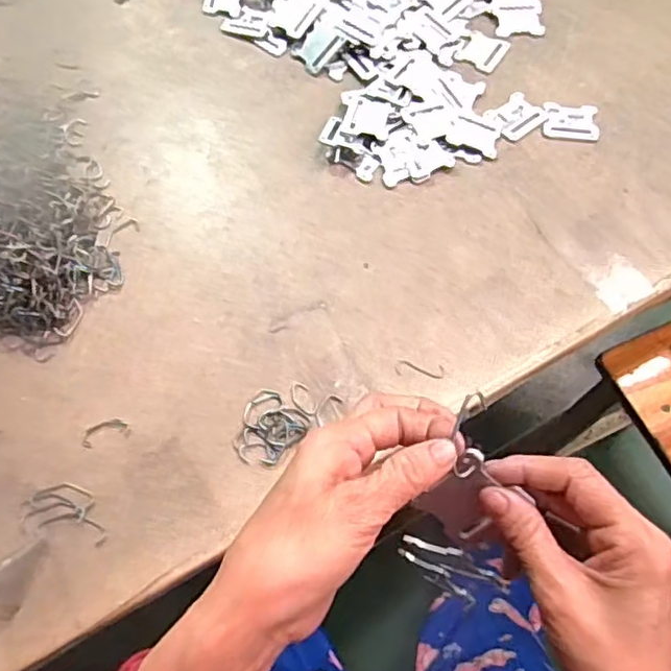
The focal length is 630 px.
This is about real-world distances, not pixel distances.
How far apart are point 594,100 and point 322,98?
0.885ft

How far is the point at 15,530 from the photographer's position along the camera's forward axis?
450 millimetres

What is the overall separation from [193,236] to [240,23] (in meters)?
0.273

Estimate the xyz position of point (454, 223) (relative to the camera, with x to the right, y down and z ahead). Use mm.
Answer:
(106, -99, 550)

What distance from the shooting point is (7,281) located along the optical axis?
49.5 centimetres

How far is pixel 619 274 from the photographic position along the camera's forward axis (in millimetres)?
523

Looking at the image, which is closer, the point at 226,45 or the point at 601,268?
the point at 601,268

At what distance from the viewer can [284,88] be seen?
0.628 metres

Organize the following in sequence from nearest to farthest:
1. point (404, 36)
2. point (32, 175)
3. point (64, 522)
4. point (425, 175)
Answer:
point (64, 522)
point (32, 175)
point (425, 175)
point (404, 36)

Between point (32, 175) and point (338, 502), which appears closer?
point (338, 502)

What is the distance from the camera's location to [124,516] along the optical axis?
454 millimetres

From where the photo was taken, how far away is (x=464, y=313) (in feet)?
1.681

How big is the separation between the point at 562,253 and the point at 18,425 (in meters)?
0.463

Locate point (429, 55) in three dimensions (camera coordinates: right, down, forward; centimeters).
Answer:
(9.6, -28.6, 62.7)

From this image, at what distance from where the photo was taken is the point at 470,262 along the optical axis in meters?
0.531

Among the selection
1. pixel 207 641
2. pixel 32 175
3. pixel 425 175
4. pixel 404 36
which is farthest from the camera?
pixel 404 36

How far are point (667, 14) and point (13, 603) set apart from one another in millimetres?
816

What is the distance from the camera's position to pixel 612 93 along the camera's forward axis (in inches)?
24.04

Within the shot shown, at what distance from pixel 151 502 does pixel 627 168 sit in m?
0.500

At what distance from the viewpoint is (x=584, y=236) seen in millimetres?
544

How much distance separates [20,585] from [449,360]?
34.3 centimetres

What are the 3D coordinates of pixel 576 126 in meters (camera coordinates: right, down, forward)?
(0.232, -0.201, 0.590)

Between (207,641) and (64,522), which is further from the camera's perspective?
(64,522)
